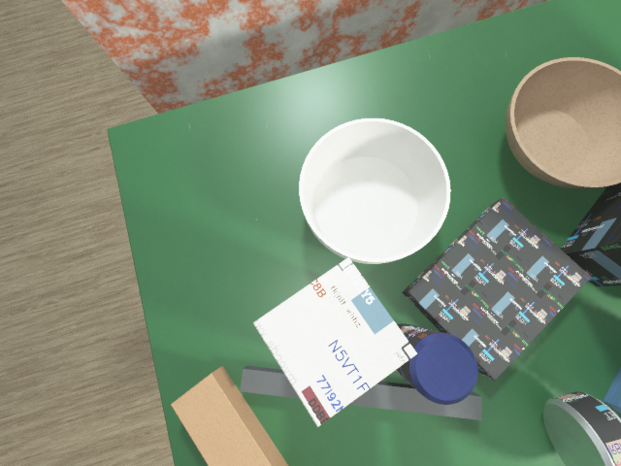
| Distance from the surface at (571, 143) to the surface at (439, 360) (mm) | 356 mm |
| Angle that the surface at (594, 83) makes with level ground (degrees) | 65° |
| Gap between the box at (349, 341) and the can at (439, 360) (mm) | 20 mm |
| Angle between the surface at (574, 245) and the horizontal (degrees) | 90° |
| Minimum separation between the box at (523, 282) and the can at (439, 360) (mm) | 16 mm |
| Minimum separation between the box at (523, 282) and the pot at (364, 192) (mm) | 29 mm |
